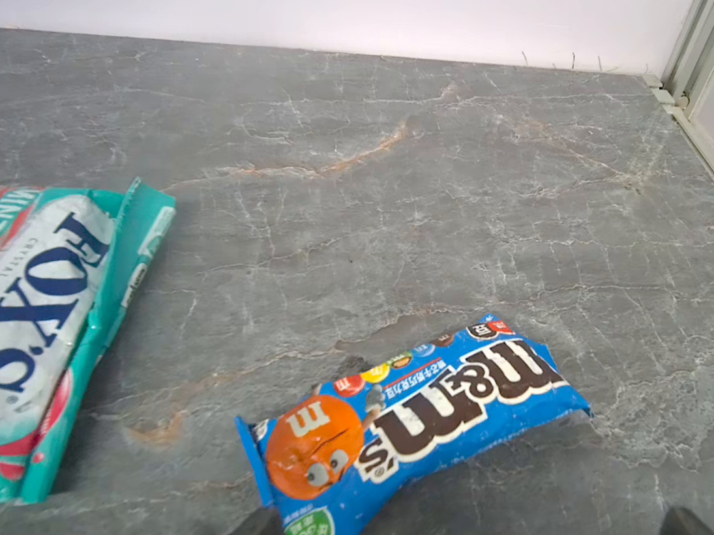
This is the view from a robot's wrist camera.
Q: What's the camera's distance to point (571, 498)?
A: Roughly 14.7 cm
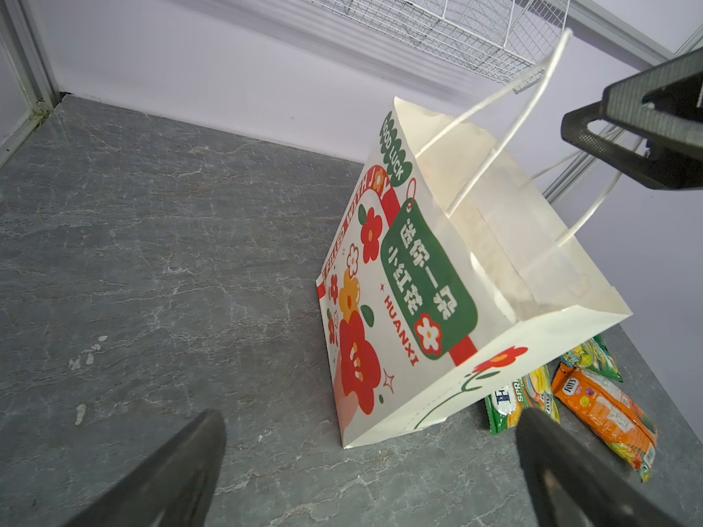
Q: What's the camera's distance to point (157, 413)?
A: Roughly 30.2 cm
